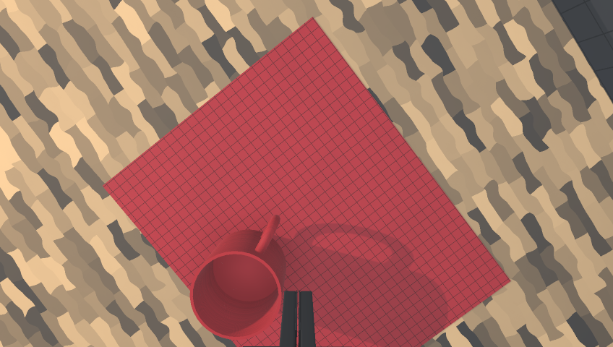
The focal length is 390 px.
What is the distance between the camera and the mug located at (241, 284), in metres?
0.473m.
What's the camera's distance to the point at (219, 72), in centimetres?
45.3cm.
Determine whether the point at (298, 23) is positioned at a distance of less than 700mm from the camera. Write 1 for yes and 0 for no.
1
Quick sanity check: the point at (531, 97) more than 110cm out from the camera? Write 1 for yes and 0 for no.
0
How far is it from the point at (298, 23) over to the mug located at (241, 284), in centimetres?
31.6cm.
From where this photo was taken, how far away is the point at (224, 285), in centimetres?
47.3cm.
